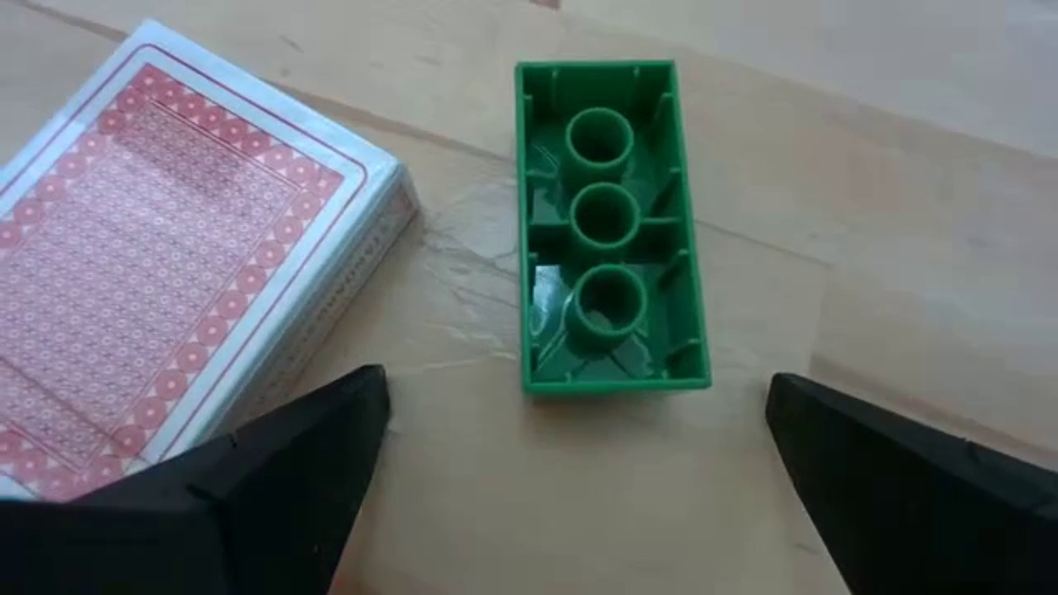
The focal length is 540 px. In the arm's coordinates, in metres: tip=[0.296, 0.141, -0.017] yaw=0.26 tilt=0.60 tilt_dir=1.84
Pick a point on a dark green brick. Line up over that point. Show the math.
Dark green brick: at (612, 298)
Going straight down, the gripper lands at: (581, 390)
Gap right in the image ≈ 0.006 m
Gap up in the image ≈ 0.017 m
Image right, in the arm's axes = (cos(yaw), sin(yaw)) = (cos(0.26), sin(0.26)) = (0.966, 0.257)
Image up, in the arm's axes = (-sin(yaw), cos(yaw)) = (-0.257, 0.966)
Move = gap right × image right + gap up × image up = 0.006 × (0.966, 0.257) + 0.017 × (-0.257, 0.966) = (0.001, 0.018) m
New position = tip + move = (0.296, 0.141) + (0.001, 0.018) = (0.297, 0.159) m
Length of the move = √(0.001² + 0.018²) = 0.018 m
Lined up before the move (within 0.02 m)? 0.018 < 0.02, so yes
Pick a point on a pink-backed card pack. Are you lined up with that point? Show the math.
Pink-backed card pack: at (184, 298)
Going straight down, the gripper lands at: (581, 390)
Gap right in the image ≈ -0.069 m
Gap up in the image ≈ 0.014 m
Image right, in the arm's axes = (cos(yaw), sin(yaw)) = (cos(0.26), sin(0.26)) = (0.966, 0.257)
Image up, in the arm's axes = (-sin(yaw), cos(yaw)) = (-0.257, 0.966)
Move = gap right × image right + gap up × image up = -0.069 × (0.966, 0.257) + 0.014 × (-0.257, 0.966) = (-0.070, -0.004) m
New position = tip + move = (0.296, 0.141) + (-0.070, -0.004) = (0.226, 0.137) m
Length of the move = √((-0.070)² + (-0.004)²) = 0.070 m
Lined up (within 0.02 m)? 0.070 ≥ 0.02, so no
